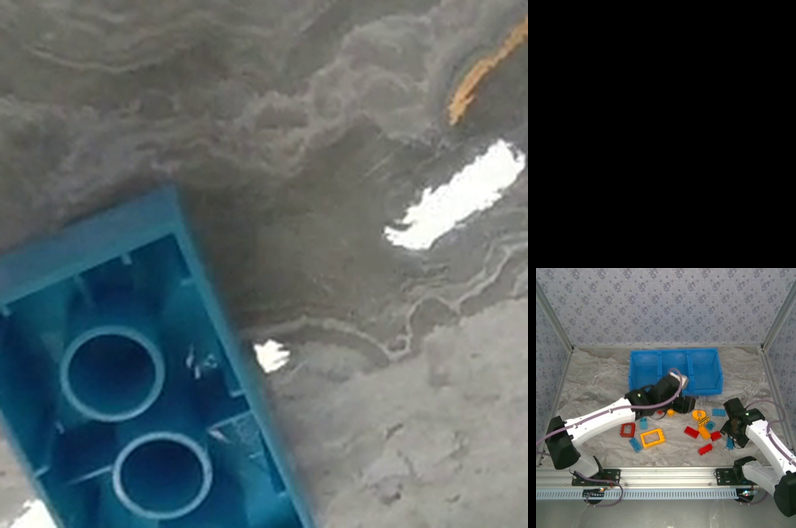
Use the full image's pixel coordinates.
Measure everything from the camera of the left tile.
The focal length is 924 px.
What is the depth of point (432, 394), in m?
0.142
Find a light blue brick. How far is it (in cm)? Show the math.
Location: (145, 427)
Endpoints: (44, 500), (265, 399)
Size in the image = sqrt((265 - 44)^2 + (500 - 399)^2) = 243 px
Physical size ≈ 3.2 cm
Depth = focal length * physical size / size in the image = 924 * 3.2 / 243 = 12.2 cm
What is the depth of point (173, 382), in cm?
13.0
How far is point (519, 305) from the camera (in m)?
0.137
